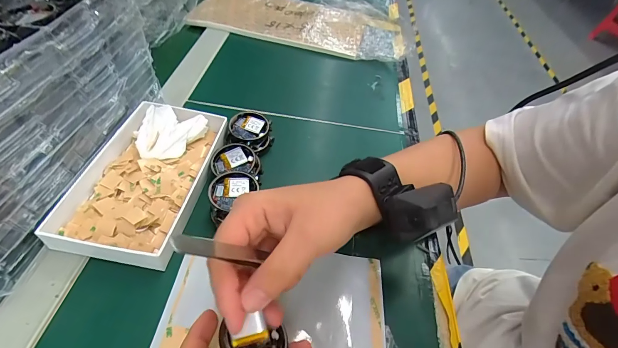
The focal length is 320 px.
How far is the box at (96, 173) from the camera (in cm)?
31.5
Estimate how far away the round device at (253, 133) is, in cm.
37.5
